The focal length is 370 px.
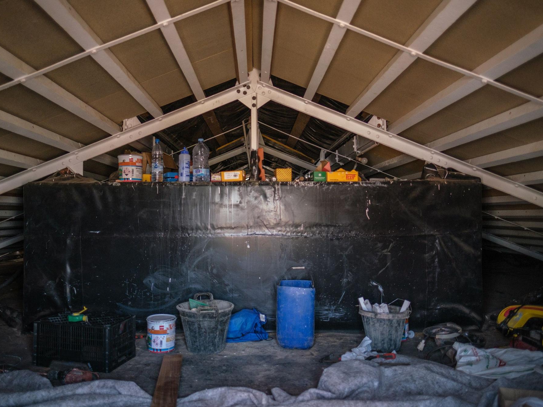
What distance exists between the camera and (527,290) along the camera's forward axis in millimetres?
5057

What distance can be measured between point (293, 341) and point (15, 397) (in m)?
1.89

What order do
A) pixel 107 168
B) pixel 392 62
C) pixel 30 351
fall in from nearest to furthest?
pixel 392 62 < pixel 30 351 < pixel 107 168

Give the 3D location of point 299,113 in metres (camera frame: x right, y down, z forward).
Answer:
(0.31, -1.01, 4.16)

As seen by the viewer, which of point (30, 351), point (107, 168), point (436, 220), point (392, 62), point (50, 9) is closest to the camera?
point (50, 9)

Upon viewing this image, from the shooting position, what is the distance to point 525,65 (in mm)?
1997

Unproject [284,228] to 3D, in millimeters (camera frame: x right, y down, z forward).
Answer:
(117, 232, 3457)

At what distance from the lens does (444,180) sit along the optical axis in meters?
3.50

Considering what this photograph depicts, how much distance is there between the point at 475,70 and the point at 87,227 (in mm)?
3230

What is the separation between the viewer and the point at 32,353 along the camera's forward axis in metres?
2.81

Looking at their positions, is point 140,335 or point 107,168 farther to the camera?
point 107,168

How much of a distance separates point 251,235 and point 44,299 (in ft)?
6.36

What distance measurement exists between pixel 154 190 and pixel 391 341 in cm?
240

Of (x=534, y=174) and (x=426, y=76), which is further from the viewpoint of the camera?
(x=534, y=174)

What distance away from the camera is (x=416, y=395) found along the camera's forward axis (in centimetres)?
208

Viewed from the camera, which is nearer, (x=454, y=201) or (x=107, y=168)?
(x=454, y=201)

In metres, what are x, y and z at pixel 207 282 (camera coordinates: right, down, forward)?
(-0.59, 0.73, 3.39)

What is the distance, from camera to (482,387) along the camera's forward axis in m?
2.20

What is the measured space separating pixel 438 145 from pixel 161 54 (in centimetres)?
244

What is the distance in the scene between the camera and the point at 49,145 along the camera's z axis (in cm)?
309

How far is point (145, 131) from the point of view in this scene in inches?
135

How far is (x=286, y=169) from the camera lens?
3.53 metres

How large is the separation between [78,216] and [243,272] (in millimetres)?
1581
